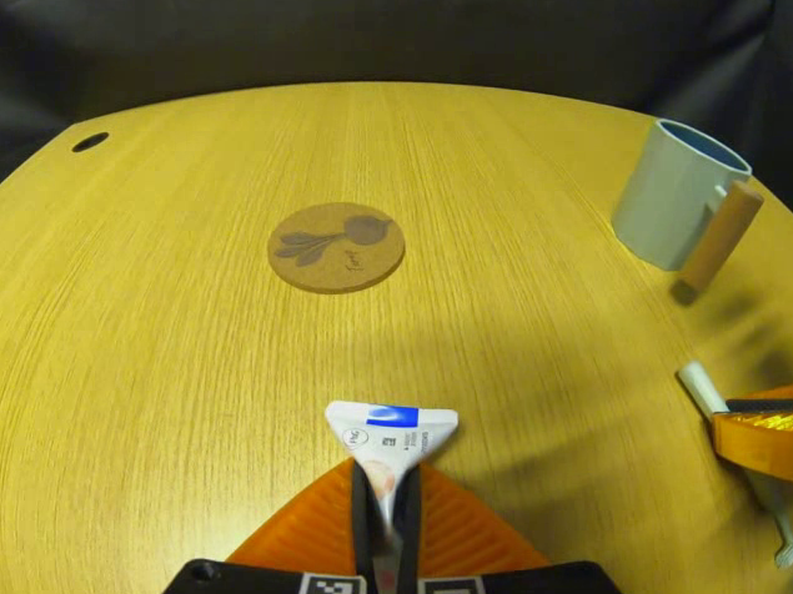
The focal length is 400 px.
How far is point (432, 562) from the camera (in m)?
0.081
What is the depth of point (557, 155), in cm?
37.0
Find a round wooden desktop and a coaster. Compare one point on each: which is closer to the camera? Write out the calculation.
Round wooden desktop: at (120, 376), depth ≈ 17.6 cm
Coaster: at (335, 246), depth ≈ 24.3 cm
Depths: 17.6 < 24.3
Answer: round wooden desktop
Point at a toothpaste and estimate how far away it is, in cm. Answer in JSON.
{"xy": [389, 444], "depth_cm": 13.8}
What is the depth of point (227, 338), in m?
0.199
